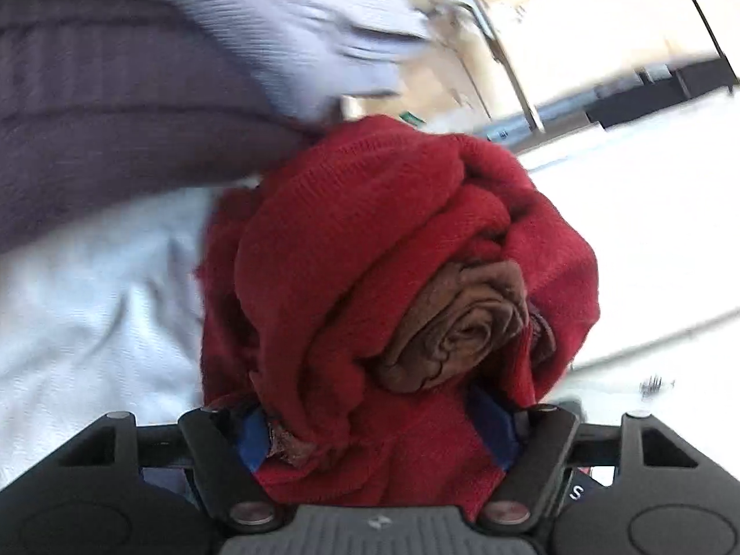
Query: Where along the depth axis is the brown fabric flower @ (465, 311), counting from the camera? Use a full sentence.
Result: From the viewpoint of this photo, the brown fabric flower @ (465, 311) is 10.9 cm away.
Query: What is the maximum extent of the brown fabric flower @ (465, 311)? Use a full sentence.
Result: At its longest, the brown fabric flower @ (465, 311) measures roughly 4.7 cm.
